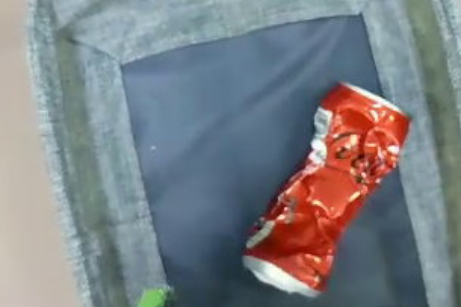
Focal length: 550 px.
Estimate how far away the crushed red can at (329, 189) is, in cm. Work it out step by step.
Real size ≈ 11.9 cm
Endpoints: (277, 287), (378, 97)
Size in pixels = √((378 − 277)² + (287 − 97)²) = 215 px
Depth = focal length × real size ÷ size in pixels = 550 × 11.9 ÷ 215 = 30.4 cm
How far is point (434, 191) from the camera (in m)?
0.33
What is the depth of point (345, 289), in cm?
33.5
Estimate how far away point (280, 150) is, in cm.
33.8
